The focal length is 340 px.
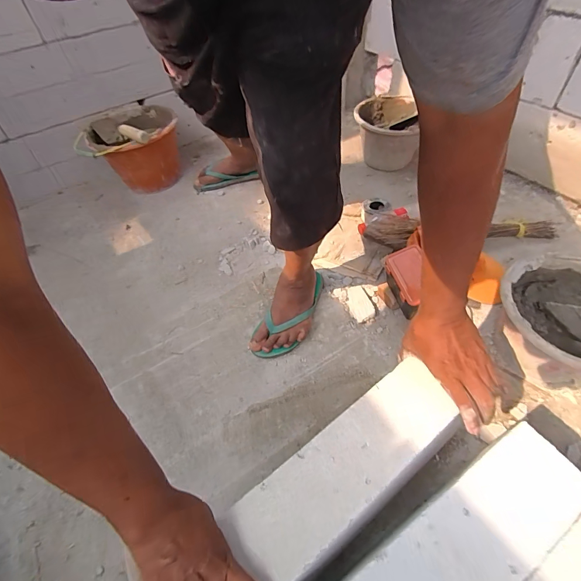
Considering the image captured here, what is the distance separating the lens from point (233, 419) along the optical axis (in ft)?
2.218

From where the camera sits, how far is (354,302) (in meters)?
0.820

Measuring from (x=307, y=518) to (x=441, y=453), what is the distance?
0.345 m

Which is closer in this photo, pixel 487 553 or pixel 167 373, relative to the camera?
pixel 487 553

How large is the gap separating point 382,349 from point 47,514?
27.34 inches

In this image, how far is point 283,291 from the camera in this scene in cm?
77.3

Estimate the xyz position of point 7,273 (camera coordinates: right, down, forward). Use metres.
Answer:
(-0.194, -0.012, 0.236)

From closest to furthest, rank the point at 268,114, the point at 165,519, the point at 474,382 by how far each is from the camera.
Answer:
1. the point at 165,519
2. the point at 268,114
3. the point at 474,382

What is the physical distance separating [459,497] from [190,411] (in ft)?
1.642

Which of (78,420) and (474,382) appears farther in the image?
(474,382)

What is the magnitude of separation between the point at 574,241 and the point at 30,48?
5.320ft

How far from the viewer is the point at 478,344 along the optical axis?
18.08 inches

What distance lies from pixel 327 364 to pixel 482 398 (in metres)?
0.341

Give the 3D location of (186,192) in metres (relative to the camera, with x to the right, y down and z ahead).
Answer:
(-0.365, -0.344, 1.200)

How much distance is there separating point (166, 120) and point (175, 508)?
1262 mm

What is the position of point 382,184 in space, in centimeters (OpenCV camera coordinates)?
(33.0, -38.1, 122.7)

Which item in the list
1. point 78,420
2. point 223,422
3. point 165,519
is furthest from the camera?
point 223,422

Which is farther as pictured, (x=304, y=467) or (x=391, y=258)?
(x=391, y=258)

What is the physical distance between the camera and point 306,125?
1.383 feet

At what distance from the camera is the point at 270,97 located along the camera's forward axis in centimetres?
39.7

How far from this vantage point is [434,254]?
1.341ft

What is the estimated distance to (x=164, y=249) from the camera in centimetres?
102.6

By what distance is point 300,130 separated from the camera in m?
0.418
